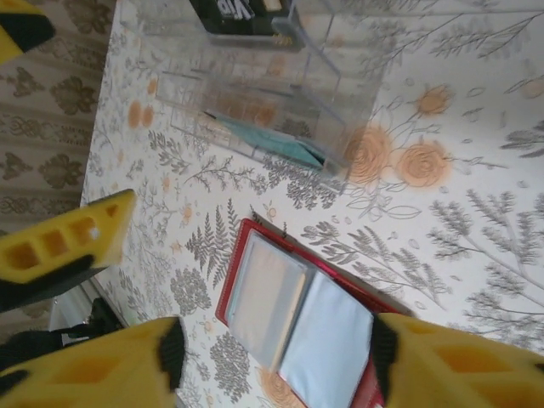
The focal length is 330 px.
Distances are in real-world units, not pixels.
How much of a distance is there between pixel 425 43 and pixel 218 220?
0.23m

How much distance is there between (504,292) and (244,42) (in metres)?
0.20

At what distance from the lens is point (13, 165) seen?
561 mm

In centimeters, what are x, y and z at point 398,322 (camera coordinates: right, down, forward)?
(3.1, 3.0, 8.2)

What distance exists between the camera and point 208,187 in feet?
1.12

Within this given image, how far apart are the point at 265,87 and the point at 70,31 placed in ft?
1.51

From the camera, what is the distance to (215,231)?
333mm

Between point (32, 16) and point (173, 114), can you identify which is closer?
point (32, 16)

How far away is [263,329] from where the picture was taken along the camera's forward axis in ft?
0.88

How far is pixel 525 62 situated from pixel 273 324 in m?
0.23

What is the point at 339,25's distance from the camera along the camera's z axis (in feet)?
0.80

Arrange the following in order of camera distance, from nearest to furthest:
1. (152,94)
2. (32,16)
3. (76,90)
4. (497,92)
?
1. (32,16)
2. (497,92)
3. (152,94)
4. (76,90)

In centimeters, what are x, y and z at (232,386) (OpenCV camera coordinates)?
(-3.9, 17.0, 30.7)

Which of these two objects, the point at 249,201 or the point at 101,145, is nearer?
the point at 249,201

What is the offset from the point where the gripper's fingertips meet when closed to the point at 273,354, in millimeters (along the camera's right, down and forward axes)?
(-2, 83, 166)

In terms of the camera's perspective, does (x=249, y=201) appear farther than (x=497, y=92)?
Yes

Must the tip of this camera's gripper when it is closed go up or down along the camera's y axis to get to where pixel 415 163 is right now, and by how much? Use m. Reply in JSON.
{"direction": "up", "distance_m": 0.060}

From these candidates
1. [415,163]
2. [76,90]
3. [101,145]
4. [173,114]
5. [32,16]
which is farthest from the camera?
[76,90]

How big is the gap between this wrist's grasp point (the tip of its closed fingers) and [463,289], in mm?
139

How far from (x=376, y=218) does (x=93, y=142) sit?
524mm

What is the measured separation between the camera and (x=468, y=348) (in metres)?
0.07

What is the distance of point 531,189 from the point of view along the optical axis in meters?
0.17

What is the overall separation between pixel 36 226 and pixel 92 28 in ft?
1.91

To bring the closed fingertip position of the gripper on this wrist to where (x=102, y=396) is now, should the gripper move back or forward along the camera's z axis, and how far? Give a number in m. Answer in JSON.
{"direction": "back", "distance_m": 0.039}

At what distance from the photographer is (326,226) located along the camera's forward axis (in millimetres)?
246

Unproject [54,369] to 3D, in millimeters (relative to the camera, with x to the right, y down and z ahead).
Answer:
(-42, 32, 63)

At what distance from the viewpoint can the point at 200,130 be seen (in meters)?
0.36
